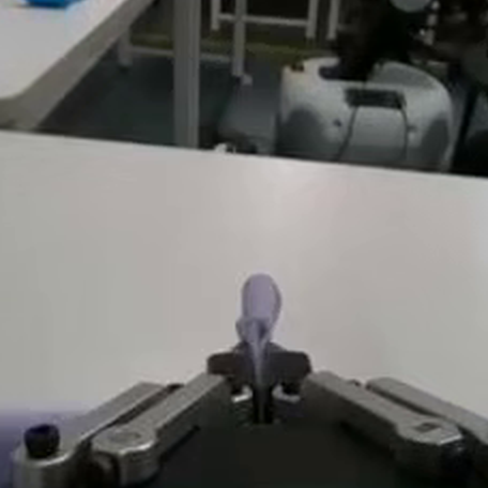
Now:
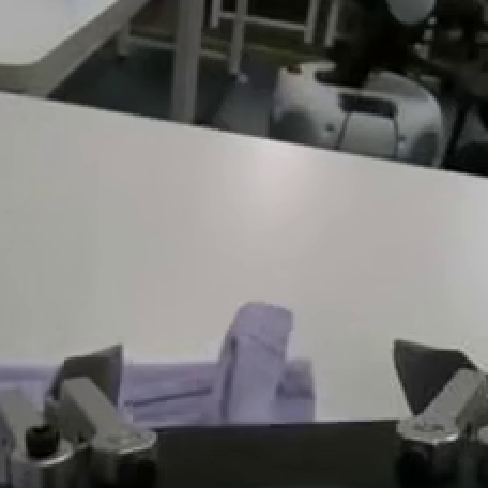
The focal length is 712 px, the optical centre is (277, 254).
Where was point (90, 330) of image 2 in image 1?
[79, 394]
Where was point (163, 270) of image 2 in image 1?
[157, 317]
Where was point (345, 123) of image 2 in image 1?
[353, 117]
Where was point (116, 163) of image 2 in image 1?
[105, 199]
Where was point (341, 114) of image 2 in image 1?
[348, 109]
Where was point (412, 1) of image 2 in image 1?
out of view
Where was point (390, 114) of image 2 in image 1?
[398, 105]
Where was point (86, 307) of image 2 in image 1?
[74, 367]
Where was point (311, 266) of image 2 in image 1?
[316, 298]
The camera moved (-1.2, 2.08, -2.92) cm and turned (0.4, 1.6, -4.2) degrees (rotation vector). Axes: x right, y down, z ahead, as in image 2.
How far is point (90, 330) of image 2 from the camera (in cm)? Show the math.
Match in image 1: (79, 394)
Lens distortion: small
Without the rotation = (79, 394) rotated by (-0.4, -1.6, 4.2) degrees = (47, 385)
Shift in y = 385 - 330 = 55 px
Pixels from centre = 385 - 254 = 131 px
Depth = (focal length * move down - pixels from centre * move ahead) / shift = (712 * 2.08 - 131 * (-2.92)) / 55 = (1480.96 - (-382.52)) / 55 = 1863.48 / 55 = 33.9 cm
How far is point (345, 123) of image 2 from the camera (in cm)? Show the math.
Match in image 1: (353, 117)
Lens distortion: small
Without the rotation = (353, 117) rotated by (-0.4, -1.6, 4.2) degrees = (342, 128)
Shift in y = 128 - 123 = 5 px, too small to triangulate
Depth ~ 215.1 cm
